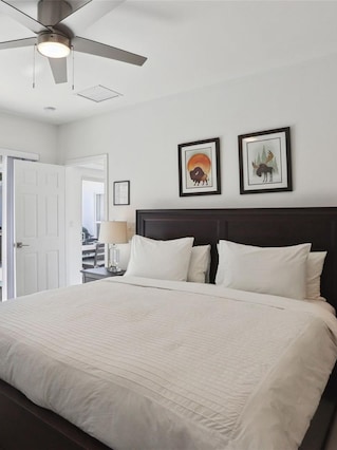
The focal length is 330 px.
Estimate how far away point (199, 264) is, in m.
3.16
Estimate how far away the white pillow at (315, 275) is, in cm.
255.3
